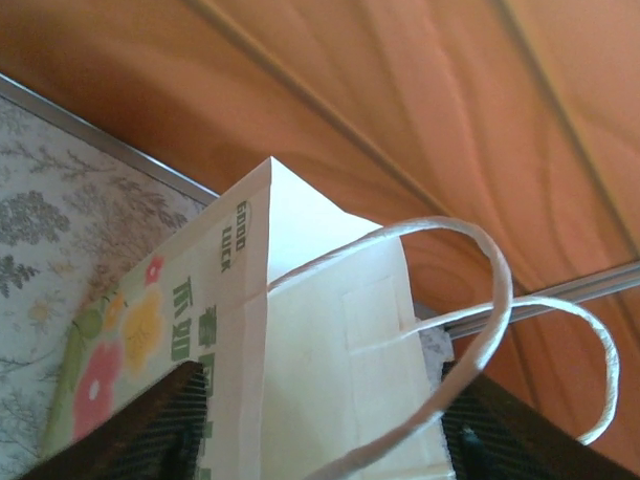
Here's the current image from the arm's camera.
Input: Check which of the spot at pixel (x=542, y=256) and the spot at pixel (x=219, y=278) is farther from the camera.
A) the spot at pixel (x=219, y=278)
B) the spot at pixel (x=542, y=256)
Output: B
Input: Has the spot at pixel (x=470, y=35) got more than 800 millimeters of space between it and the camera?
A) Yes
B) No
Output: B
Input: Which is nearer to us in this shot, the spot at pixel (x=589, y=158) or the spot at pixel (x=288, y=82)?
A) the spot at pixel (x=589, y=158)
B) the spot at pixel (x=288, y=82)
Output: B
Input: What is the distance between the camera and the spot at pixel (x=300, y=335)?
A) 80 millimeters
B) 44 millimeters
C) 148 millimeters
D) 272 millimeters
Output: D
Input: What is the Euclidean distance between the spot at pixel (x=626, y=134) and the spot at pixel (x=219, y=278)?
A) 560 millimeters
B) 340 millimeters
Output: A
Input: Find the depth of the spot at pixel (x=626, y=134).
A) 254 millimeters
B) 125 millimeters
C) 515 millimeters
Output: C
